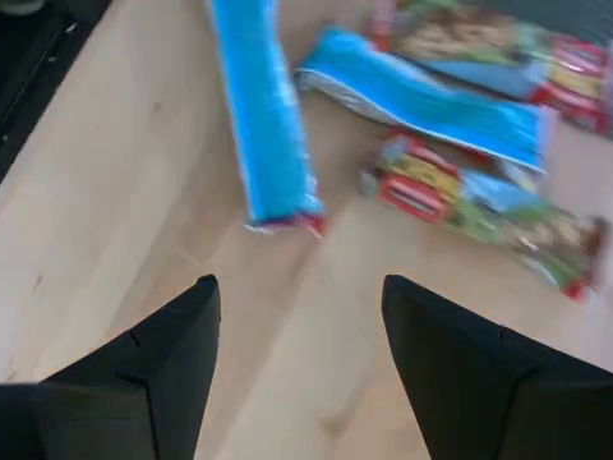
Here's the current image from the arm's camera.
* **finger-to-bars @ column 281, row 182 gap:** 7.8 cm
